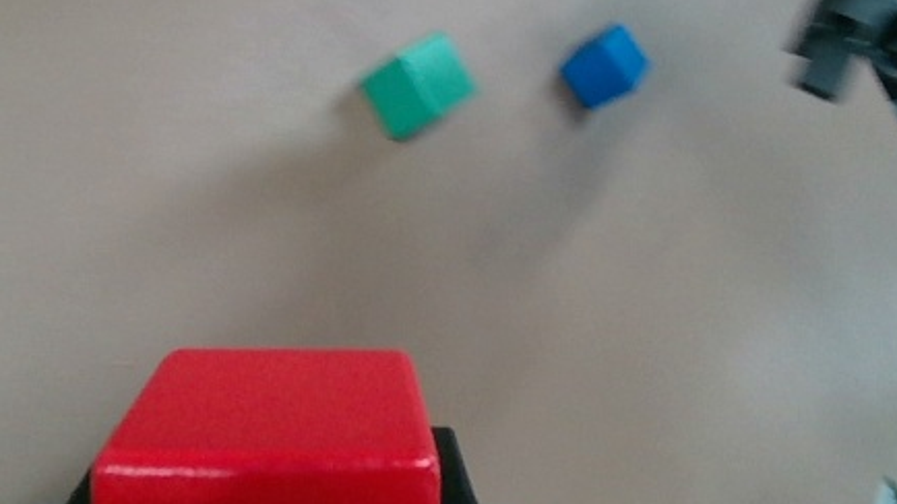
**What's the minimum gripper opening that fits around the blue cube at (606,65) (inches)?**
Looks like 2.8 inches.

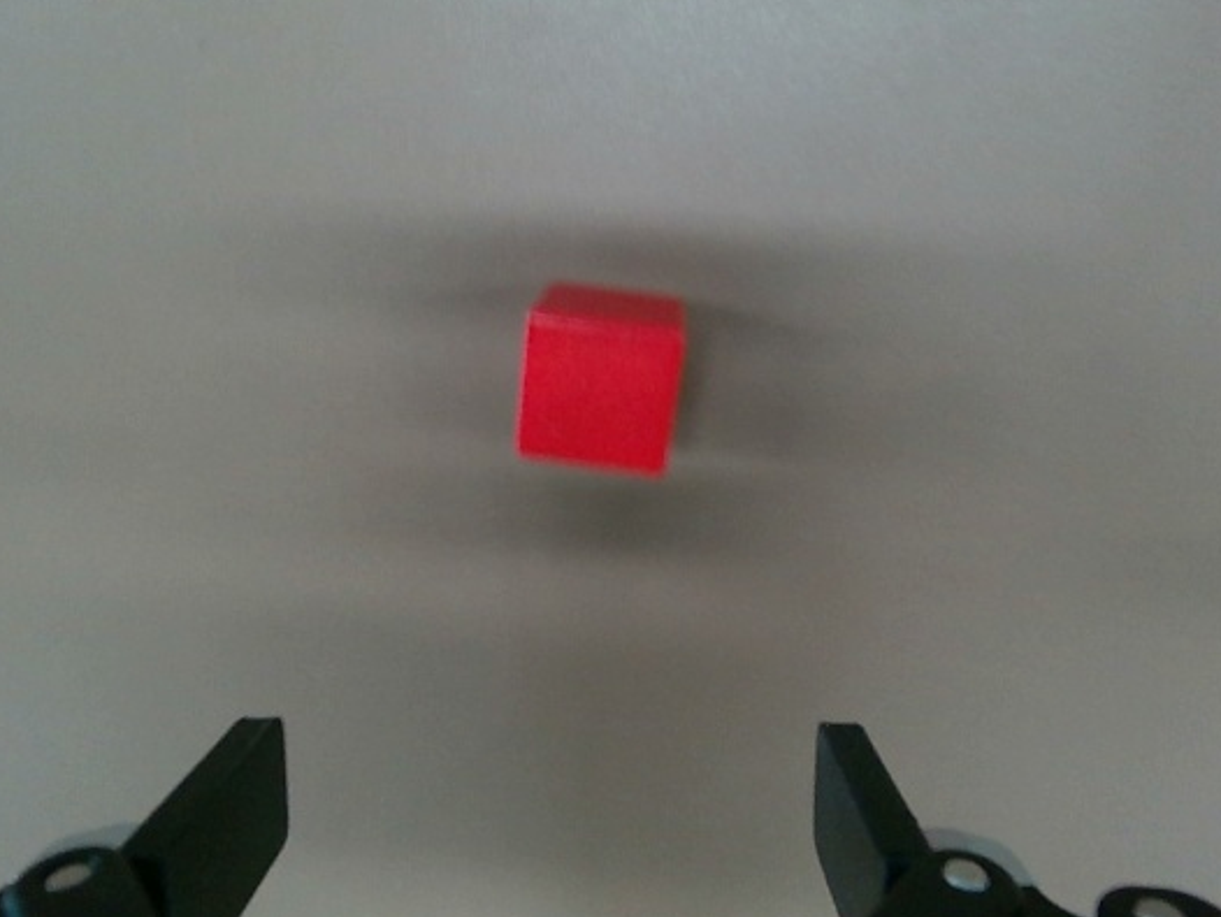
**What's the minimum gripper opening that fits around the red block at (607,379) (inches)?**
Looks like 2.0 inches.

